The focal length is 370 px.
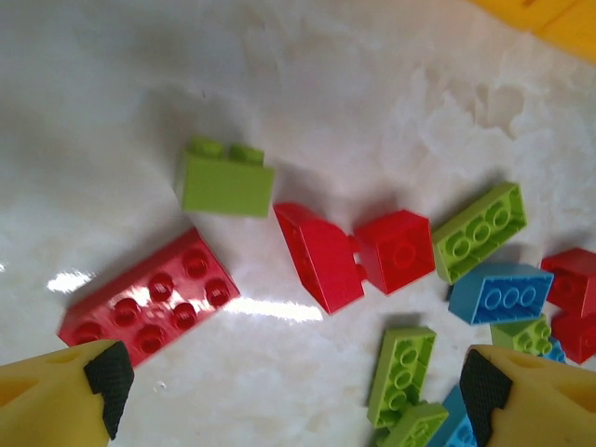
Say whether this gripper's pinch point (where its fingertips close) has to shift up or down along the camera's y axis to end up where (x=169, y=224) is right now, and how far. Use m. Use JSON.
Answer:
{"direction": "up", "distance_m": 0.035}

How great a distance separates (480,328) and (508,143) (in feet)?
0.423

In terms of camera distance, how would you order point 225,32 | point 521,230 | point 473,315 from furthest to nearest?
point 521,230
point 473,315
point 225,32

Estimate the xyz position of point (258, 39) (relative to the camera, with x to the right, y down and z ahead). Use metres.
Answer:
(-0.014, -0.076, 0.148)

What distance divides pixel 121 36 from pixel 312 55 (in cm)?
7.6

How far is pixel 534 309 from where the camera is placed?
0.241 meters

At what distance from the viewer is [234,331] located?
0.604ft

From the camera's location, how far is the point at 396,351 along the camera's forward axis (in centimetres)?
22.1

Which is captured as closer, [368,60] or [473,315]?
[368,60]

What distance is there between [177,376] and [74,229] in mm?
86

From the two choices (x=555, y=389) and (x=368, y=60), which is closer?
(x=555, y=389)

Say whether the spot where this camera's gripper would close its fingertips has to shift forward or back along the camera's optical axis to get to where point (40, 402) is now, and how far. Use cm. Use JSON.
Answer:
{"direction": "back", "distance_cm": 3.0}

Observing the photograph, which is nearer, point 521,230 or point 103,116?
point 103,116

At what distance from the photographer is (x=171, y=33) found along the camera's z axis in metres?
0.136

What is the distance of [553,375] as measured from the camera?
0.072m

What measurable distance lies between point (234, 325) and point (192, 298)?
42 mm

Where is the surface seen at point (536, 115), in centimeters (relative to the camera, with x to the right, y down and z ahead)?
(14.8, -6.7, 21.9)

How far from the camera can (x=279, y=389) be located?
0.206m

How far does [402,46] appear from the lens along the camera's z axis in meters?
0.173

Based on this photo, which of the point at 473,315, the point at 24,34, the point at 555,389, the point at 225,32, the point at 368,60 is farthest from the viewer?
the point at 473,315

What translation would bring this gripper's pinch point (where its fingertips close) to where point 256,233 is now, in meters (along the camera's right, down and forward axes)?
(-0.017, -0.031, 0.079)

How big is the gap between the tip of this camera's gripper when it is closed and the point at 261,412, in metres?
0.133

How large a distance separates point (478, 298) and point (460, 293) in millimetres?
13

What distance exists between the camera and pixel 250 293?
0.181 meters

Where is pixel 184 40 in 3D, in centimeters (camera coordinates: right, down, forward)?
(-4.1, -7.1, 13.9)

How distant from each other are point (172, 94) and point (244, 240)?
7.0 cm

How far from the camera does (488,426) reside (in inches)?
3.25
